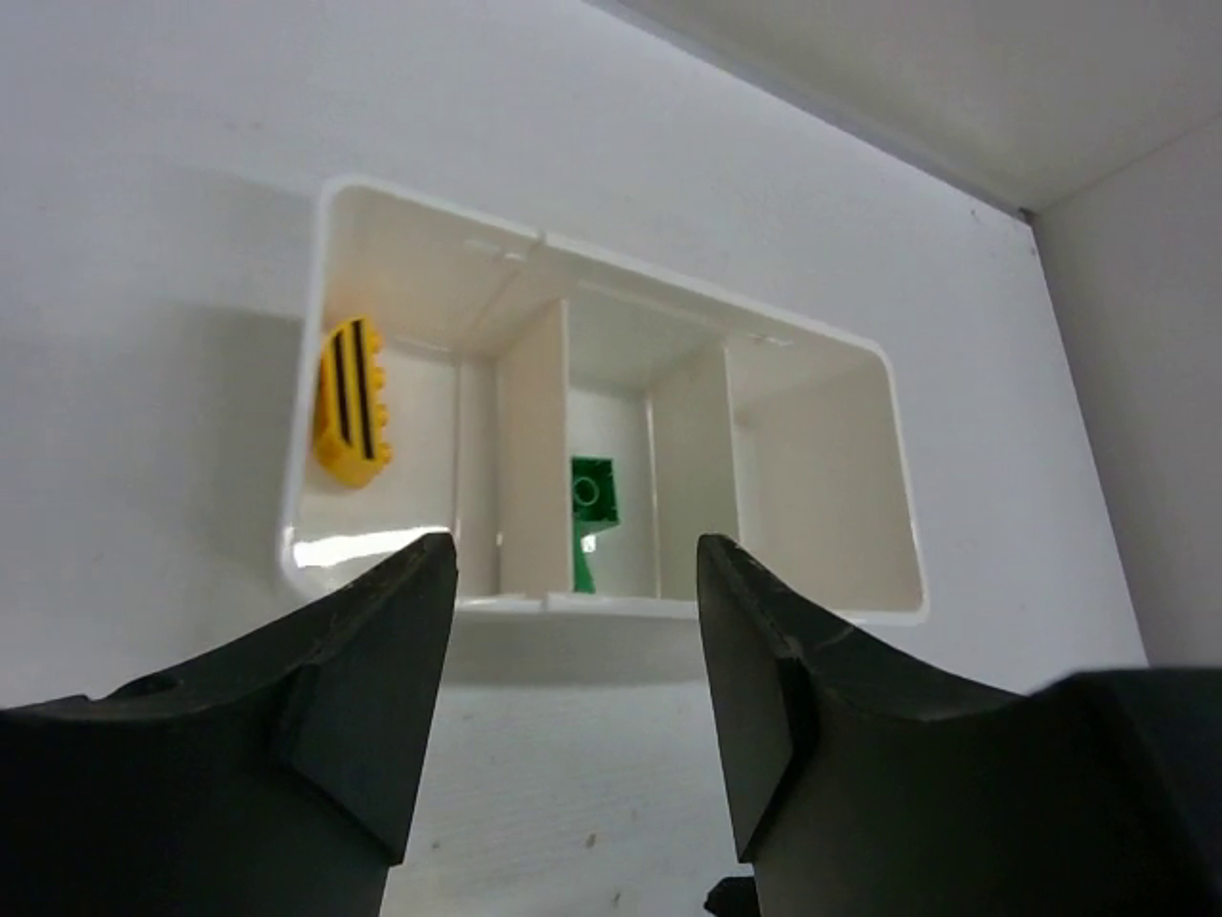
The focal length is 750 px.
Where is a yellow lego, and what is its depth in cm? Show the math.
Position in the image: (350, 415)
Edges: (340, 323), (355, 486)
Span in pixels = √((355 − 340)² + (486 − 323)²) = 164 px
Real span ≈ 6.4 cm
Depth = focal length × real span ÷ span in pixels = 750 × 6.4 ÷ 164 = 29.3 cm
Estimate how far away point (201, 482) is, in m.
0.279
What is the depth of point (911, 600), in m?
0.340
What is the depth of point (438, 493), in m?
0.325
